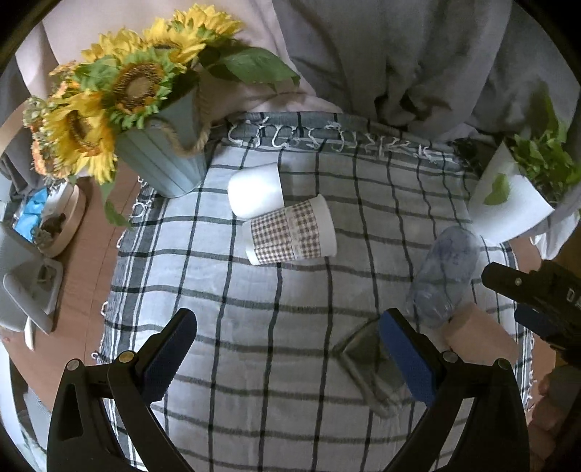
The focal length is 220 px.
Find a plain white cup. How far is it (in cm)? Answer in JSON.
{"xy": [256, 194], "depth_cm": 25.0}
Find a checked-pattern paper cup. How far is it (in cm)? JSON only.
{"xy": [291, 232], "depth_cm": 22.6}
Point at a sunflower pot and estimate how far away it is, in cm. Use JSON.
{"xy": [163, 160], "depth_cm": 23.7}
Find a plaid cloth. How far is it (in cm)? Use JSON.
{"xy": [254, 363], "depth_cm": 22.0}
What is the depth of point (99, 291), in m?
0.25
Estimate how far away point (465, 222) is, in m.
0.30
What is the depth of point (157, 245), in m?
0.28
